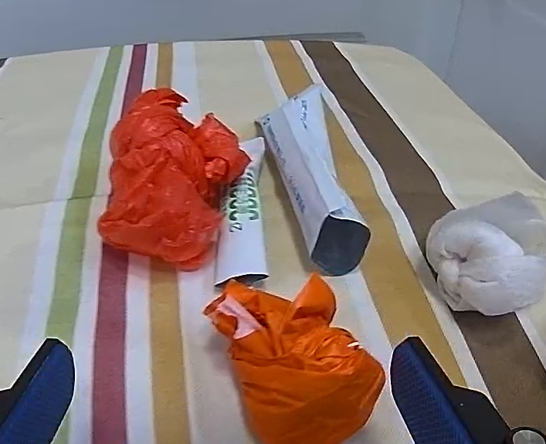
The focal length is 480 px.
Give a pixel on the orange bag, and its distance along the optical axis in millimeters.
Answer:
[299,388], 121 millimeters

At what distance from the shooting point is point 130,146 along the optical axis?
190 mm

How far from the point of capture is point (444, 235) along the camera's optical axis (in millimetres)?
175

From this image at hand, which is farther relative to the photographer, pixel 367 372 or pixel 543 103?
pixel 543 103

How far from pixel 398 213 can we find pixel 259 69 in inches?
6.69

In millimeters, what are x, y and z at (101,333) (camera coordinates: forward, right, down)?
(164, -62, 41)

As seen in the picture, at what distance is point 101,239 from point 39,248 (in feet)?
0.09

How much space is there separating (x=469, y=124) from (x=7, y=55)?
557 mm

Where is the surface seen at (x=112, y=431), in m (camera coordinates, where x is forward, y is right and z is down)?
(0.136, -0.050, 0.067)

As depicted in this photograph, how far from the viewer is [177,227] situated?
0.17 meters

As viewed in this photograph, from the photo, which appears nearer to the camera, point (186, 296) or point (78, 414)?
point (78, 414)

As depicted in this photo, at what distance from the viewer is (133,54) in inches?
13.84

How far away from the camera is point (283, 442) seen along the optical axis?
4.97 inches

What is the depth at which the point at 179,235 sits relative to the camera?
0.569 feet

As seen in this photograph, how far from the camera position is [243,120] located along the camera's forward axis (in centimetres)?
27.9

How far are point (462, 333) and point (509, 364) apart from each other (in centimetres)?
2.3

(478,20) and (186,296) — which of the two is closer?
(186,296)

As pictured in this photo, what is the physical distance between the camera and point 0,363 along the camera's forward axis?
148 mm
